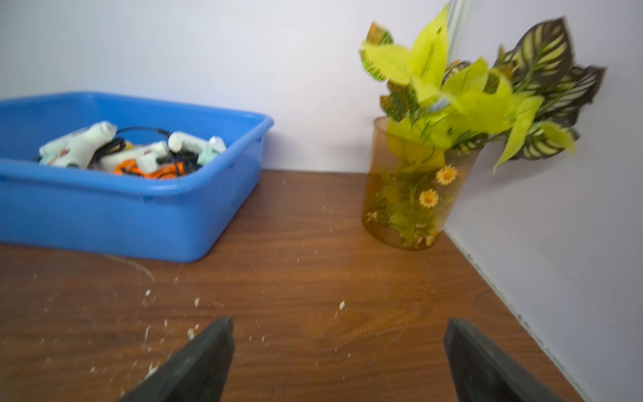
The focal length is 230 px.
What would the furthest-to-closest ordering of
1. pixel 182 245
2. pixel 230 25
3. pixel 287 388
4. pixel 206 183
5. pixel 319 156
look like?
pixel 319 156
pixel 230 25
pixel 182 245
pixel 206 183
pixel 287 388

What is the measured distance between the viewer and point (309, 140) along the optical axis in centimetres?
56.1

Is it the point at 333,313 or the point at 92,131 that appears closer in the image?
the point at 333,313

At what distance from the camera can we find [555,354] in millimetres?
288

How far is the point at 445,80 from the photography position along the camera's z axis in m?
0.298

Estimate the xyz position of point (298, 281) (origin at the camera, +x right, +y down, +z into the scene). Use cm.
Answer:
(-3.0, 10.0, 30.7)

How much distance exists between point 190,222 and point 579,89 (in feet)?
1.563

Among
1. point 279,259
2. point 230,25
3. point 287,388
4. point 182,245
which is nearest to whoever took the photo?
point 287,388

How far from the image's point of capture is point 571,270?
27.7cm

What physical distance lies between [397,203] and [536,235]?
0.660 feet

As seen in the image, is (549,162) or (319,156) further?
(319,156)

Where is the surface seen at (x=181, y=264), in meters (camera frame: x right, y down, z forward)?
(-0.186, 0.079, 0.313)

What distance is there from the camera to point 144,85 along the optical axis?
47.6 centimetres

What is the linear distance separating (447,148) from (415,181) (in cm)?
5.8

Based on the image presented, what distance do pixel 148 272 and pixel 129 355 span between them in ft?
0.335

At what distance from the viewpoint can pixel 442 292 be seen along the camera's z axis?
1.034ft

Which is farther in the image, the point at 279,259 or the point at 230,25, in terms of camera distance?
the point at 230,25

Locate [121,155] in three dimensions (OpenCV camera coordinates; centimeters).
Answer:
(-30.9, -6.6, 36.9)

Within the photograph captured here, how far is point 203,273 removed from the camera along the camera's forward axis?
0.305 m

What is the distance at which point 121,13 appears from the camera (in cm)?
42.3

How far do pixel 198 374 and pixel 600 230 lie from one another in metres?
0.401

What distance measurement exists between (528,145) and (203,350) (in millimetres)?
384

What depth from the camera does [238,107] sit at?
0.511 meters
